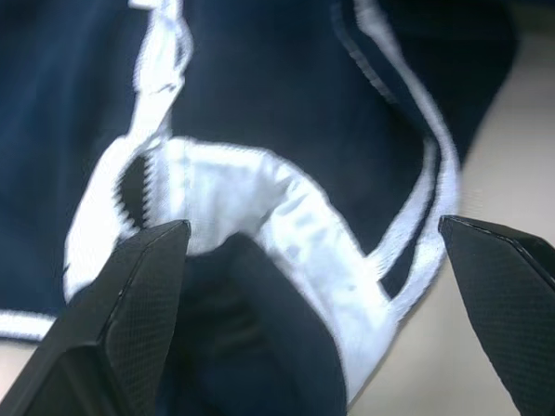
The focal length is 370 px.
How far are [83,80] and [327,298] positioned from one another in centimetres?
14.4

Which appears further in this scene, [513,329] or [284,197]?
[284,197]

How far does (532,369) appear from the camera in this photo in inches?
2.72

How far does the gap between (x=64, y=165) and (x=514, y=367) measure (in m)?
0.17

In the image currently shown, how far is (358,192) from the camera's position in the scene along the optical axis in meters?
0.16

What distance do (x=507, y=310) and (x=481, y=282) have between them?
1.0 centimetres

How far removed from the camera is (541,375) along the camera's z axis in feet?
0.22

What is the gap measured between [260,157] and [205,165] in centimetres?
2.2

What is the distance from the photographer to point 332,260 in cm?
14.5

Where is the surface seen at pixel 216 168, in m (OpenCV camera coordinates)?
(-0.024, -0.015, 0.143)

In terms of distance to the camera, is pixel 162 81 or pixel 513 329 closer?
pixel 513 329

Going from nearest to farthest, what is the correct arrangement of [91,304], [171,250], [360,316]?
[91,304] → [171,250] → [360,316]

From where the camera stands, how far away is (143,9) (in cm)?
17.2

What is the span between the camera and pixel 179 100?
0.16 meters

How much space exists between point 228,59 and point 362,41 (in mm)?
62

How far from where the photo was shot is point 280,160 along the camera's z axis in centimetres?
15.3

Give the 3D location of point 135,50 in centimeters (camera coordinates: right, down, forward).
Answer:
(-6.5, -7.2, 16.5)

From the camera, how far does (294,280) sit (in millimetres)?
141

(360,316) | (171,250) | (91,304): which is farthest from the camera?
(360,316)

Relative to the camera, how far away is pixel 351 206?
0.15 meters

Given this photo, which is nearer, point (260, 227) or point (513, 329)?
point (513, 329)

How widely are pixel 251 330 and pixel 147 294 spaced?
0.07 m

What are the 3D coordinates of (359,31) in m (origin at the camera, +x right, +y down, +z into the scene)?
(0.037, -0.081, 0.167)
